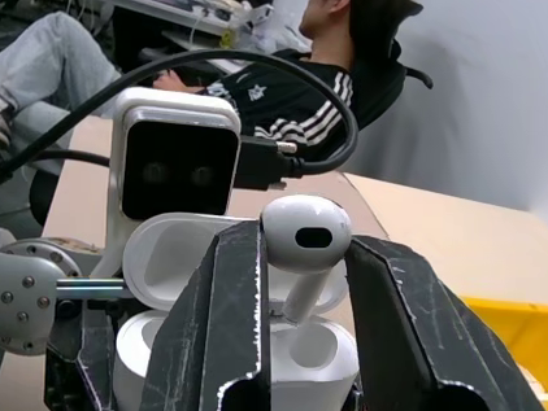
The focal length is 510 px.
Input: What's nearer the camera in this picture, the surface at (82, 323) or the surface at (346, 367)?
Output: surface at (346, 367)
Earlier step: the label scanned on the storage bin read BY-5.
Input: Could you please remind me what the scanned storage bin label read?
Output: It read BY-5.
Input: What's the z-distance of the open case at (317, 359) from the camera? In cm, please. Leave out the unit.
Output: 13.6
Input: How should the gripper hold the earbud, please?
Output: Gently, without squeezing too hard.
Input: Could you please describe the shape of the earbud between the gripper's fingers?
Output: It has a rounded, bulb-like head with a short, straight stem.
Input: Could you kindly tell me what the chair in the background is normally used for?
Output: Sitting on.
